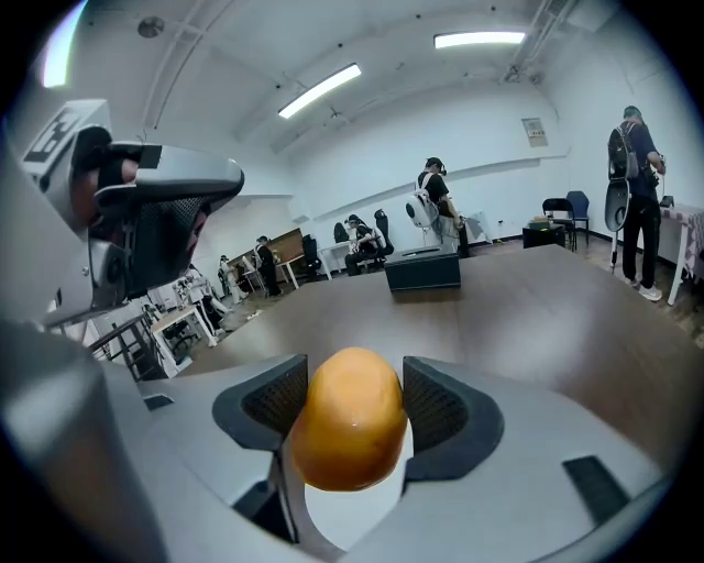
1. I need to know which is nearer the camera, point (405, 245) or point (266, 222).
Point (405, 245)
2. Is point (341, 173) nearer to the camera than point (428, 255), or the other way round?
Point (428, 255)
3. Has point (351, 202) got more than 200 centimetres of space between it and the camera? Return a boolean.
True
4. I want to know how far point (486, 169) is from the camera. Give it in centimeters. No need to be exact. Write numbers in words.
Two hundred thirty-three centimetres
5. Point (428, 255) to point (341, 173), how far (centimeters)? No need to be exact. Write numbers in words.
Three hundred eighty-two centimetres
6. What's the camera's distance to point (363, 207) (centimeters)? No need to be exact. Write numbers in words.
Three hundred sixty-four centimetres
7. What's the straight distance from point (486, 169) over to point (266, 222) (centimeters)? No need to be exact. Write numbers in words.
Five hundred ninety-one centimetres
